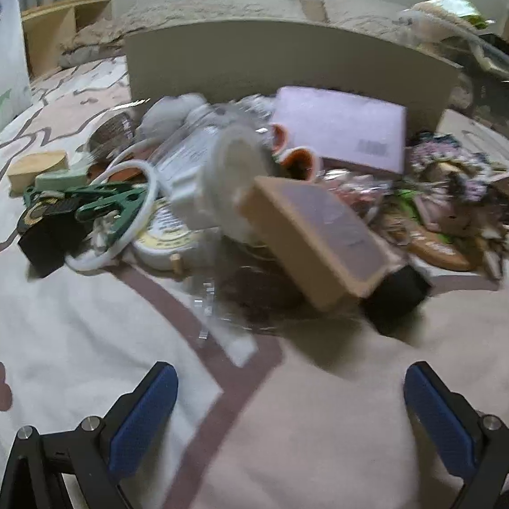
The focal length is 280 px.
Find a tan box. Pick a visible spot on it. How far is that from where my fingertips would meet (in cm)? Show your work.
Where the fingertips would meet: pixel (289, 358), depth ≈ 13.1 cm
Tan box: pixel (326, 249), depth ≈ 10.4 cm
Ahead = object depth - fingertip depth = 10.4 - 13.1 = -2.7 cm
Right of the fingertips ≈ 1.4 cm
Down from the fingertips ≈ -4.9 cm
Distance = sqrt(ahead^2 + right^2 + down^2) = sqrt((-2.7)^2 + 1.4^2 + (-4.9)^2) = 5.8 cm
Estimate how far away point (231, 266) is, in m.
0.13
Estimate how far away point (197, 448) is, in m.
0.09
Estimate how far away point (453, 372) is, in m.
0.12
